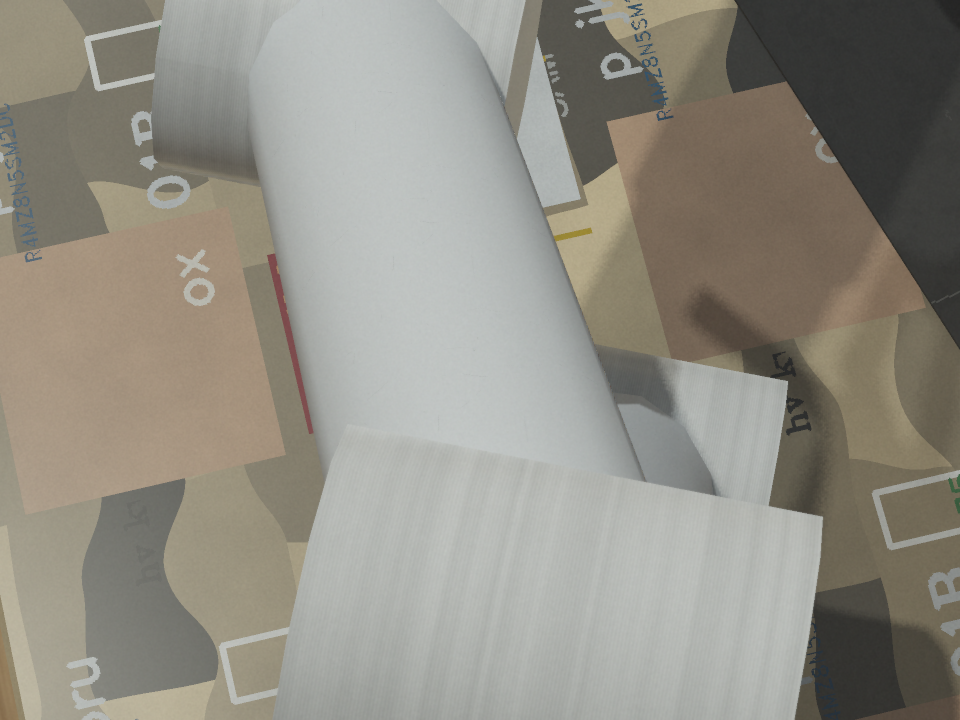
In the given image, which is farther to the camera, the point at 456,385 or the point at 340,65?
the point at 340,65

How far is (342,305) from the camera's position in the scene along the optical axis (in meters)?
0.61

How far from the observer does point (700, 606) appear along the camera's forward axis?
0.50m

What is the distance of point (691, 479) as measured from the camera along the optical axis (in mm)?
700

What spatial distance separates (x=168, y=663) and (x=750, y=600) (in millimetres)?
465

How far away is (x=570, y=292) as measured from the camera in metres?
0.62

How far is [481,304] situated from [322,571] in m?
0.10

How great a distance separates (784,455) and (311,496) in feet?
0.46

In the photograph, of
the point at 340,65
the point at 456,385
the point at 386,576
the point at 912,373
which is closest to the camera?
the point at 386,576

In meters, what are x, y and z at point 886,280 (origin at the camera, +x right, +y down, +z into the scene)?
(0.122, -0.024, 0.985)

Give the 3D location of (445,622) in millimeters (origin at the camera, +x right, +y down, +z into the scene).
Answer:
(-5, 40, 501)

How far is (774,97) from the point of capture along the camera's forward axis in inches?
39.50

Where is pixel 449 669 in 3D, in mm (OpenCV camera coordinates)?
(-5, 47, 499)

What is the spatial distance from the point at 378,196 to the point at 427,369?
68 millimetres

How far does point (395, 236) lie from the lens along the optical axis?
0.62 meters

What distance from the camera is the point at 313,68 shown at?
0.69 m

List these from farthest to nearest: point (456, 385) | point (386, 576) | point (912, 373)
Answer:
point (912, 373)
point (456, 385)
point (386, 576)

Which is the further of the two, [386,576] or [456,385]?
[456,385]

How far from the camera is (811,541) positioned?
0.52 meters

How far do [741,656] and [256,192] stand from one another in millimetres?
514

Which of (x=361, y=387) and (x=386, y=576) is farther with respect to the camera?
(x=361, y=387)

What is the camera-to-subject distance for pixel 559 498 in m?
0.52

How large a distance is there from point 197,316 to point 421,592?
1.596 ft
